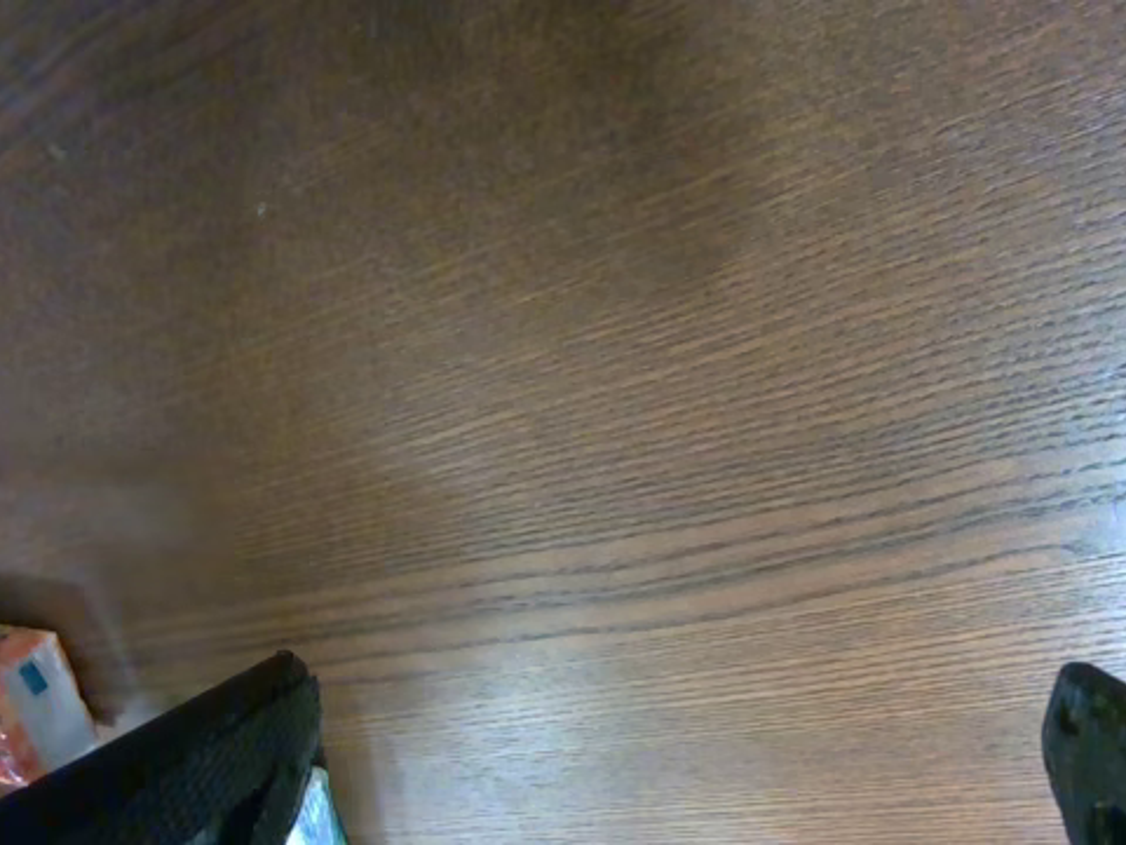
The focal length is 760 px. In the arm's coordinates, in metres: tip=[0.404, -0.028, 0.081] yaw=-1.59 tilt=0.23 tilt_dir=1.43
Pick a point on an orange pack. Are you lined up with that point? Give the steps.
Orange pack: at (15, 726)
Going straight down, the gripper lands at: (767, 426)
Offset right in the image ≈ -0.249 m
Offset up in the image ≈ -0.131 m
Image right, in the arm's axes = (cos(yaw), sin(yaw)) = (cos(-1.59), sin(-1.59)) = (-0.019, -1.000)
Image up, in the arm's axes = (-sin(yaw), cos(yaw)) = (1.000, -0.019)
Move = offset right · image right + offset up · image up = -0.249 · (-0.019, -1.000) + (-0.131) · (1.000, -0.019) = (-0.126, 0.251) m
Goal = tip + move = (0.404, -0.028) + (-0.126, 0.251) = (0.278, 0.223) m
Length of the move = √((-0.126)² + 0.251²) = 0.281 m
Lined up (within 0.02 m)? 0.281 ≥ 0.02, so no
